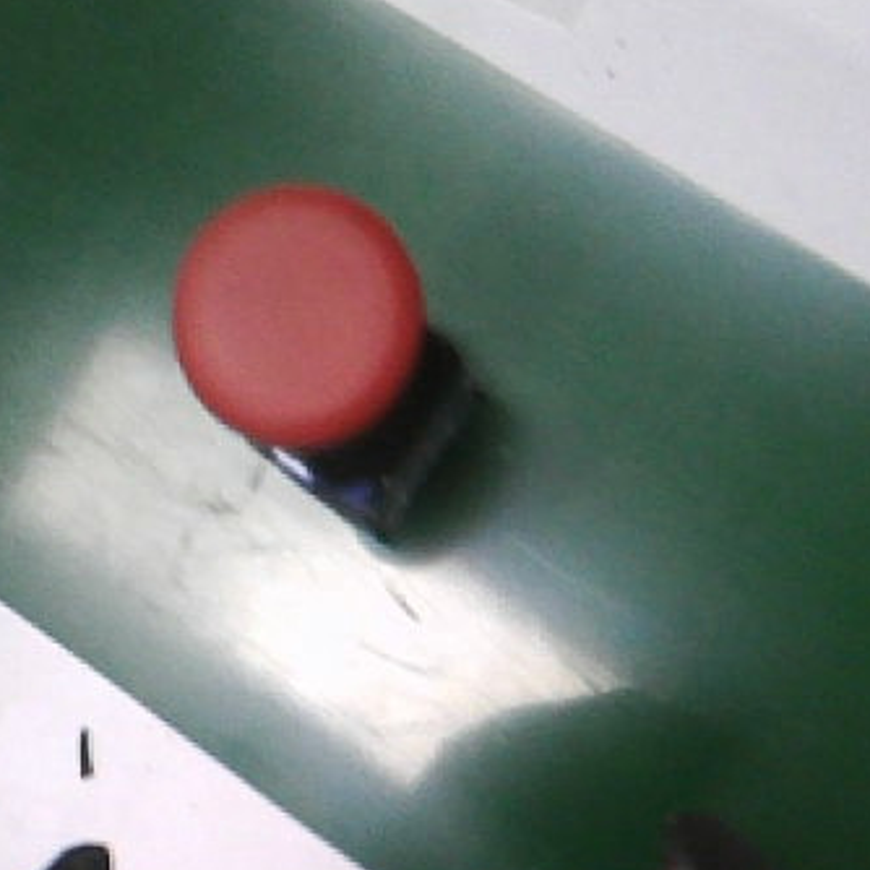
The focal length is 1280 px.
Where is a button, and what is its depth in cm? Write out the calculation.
Pixel: (300, 300)
Opposite edges: (299, 186), (299, 449)
Size in pixels = 449 - 186 = 263 px
True size ≈ 3.0 cm
Depth = focal length * true size / size in pixels = 1280 * 3.0 / 263 = 14.6 cm
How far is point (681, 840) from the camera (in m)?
0.108
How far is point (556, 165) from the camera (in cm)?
25.8
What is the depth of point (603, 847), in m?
0.243
